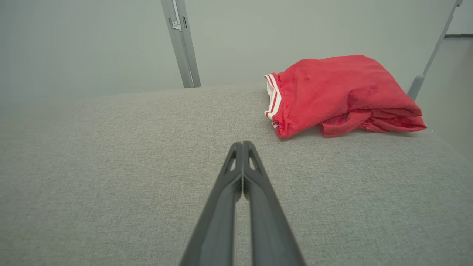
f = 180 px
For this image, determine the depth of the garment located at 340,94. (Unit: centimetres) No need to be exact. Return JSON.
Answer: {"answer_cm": 24}
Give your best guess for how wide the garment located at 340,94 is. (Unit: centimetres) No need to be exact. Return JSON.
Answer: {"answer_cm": 18}
